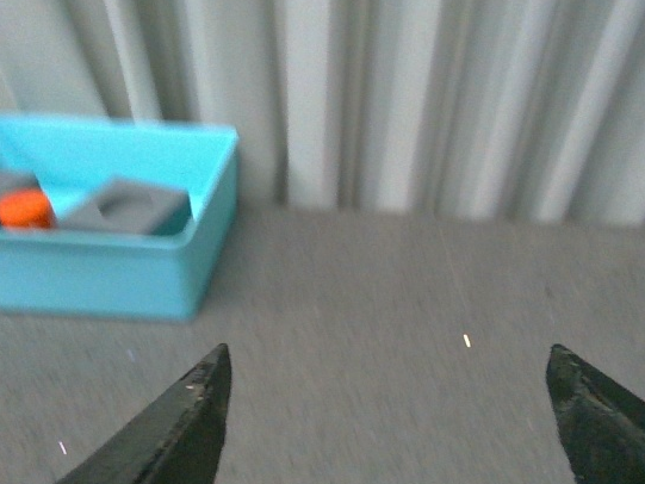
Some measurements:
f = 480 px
the spot at pixel 605,47/the spot at pixel 562,395 farther from lens = spot at pixel 605,47
depth of the spot at pixel 47,148 (centimeters) = 61.2
estimated depth of the spot at pixel 435,386 (centimeters) = 41.1
the spot at pixel 149,38 observed depth (centimeters) = 55.4
depth to the spot at pixel 382,197 (centimeters) = 65.4
